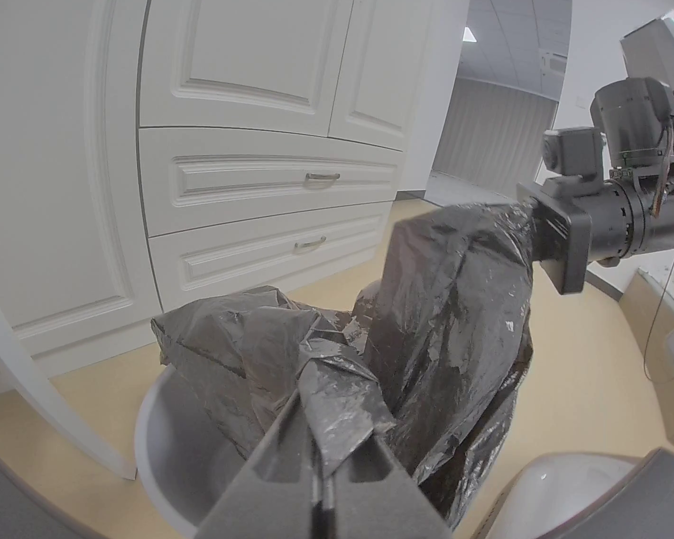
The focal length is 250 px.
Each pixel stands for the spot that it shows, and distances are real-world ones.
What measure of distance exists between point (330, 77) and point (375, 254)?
0.746 meters

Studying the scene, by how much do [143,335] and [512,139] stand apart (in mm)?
6730

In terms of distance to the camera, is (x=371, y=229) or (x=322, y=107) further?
(x=371, y=229)

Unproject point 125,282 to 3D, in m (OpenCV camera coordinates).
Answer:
(-0.381, 0.027, 0.352)

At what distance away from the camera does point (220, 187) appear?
1.342ft

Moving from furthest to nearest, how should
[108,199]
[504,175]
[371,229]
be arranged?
[504,175] → [371,229] → [108,199]

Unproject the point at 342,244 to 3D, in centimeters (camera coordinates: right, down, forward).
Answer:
(1.9, -8.1, 80.8)

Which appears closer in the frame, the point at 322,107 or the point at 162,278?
the point at 162,278

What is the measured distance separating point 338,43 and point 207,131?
35.1cm

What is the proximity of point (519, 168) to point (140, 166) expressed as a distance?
648.0 centimetres

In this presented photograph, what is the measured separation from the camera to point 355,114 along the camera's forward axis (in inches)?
21.88

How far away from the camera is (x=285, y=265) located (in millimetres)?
654

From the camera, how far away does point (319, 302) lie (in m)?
0.734

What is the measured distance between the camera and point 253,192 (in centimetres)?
46.9

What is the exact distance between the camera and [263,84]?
1.181ft

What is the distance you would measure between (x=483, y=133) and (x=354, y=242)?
239.53 inches

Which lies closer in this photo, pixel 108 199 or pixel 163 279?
pixel 108 199

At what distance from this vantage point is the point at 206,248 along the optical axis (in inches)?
17.85

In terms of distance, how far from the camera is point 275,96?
15.38 inches

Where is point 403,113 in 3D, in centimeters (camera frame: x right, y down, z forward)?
(22.0, -49.7, 68.8)

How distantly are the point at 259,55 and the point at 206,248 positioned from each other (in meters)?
0.378

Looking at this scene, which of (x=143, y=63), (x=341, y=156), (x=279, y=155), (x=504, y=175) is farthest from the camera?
(x=504, y=175)

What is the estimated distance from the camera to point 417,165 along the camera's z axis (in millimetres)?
2042
